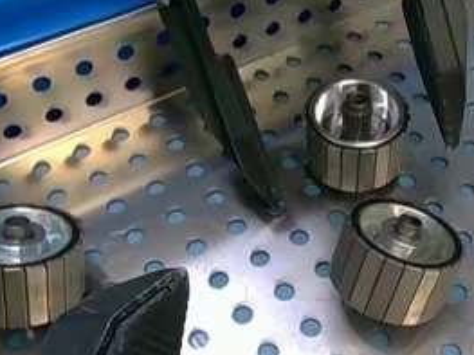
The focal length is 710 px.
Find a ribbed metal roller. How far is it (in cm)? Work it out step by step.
Pixel: (355, 116)
Endpoints: (357, 80), (357, 191)
Apparent size = 191 - 80 = 111 px
Actual size ≈ 3.9 cm
Distance = focal length × actual size / apparent size = 710 × 3.9 / 111 = 24.9 cm
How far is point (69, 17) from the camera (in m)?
0.24
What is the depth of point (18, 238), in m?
0.20
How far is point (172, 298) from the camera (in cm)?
9.6
